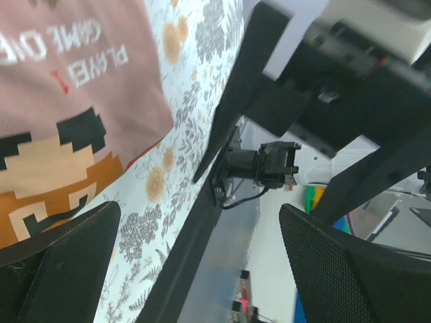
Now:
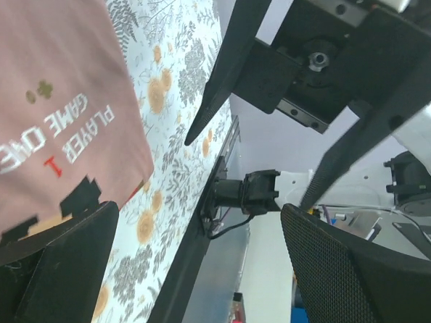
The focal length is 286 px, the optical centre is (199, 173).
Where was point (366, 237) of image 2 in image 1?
[380, 223]
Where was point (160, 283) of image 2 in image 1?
[169, 247]
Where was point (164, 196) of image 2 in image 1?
[176, 156]
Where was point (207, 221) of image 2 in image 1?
[219, 191]
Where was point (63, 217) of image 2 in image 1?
[62, 145]
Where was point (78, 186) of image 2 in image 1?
[82, 114]
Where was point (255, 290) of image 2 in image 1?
[260, 274]
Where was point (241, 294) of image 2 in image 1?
[248, 272]
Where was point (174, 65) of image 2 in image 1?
[192, 14]
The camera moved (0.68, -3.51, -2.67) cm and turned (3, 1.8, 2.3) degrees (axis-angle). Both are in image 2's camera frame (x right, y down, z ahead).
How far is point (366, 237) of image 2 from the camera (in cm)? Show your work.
In image 1: (380, 223)
Lens distortion: small
Without the rotation = (380, 223) rotated by (-3, -1.8, -2.3) degrees = (371, 230)
Disparity in y = 230 - 237 = -7 px, too small to triangulate
Depth ≈ 85.4 cm
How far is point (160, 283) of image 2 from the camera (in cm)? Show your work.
In image 1: (169, 247)
Lens distortion: small
Without the rotation = (169, 247) rotated by (-3, -1.8, -2.3) degrees = (163, 265)
Disparity in y = 265 - 283 = -18 px
Pixels from centre = 265 - 173 = 92 px
Depth = (focal length * move down - pixels from centre * move ahead) / disparity = (286 * (-3.51) - 92 * (-2.67)) / (-18) = (-1003.86 - (-245.64)) / (-18) = -758.22 / (-18) = 42.1 cm
